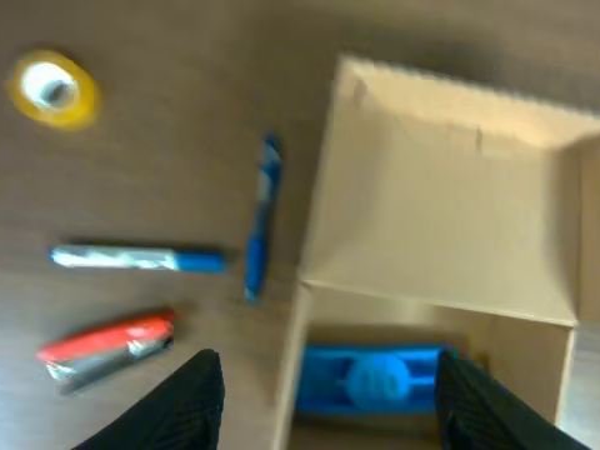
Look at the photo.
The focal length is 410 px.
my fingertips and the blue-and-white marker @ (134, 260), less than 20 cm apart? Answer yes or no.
no
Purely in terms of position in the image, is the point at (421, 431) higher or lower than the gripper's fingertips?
lower
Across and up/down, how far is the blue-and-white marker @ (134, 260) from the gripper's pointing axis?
left 16.3 cm, down 9.9 cm
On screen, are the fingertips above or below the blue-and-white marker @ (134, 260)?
below
